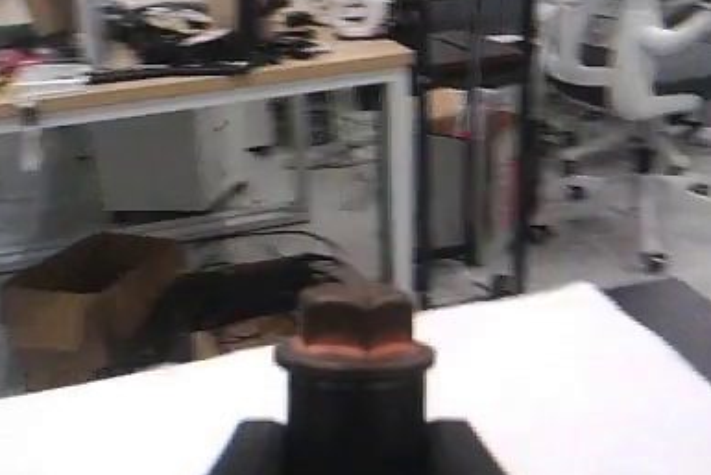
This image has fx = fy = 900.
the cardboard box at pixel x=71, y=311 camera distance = 6.4 ft
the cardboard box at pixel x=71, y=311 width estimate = 1.4 ft
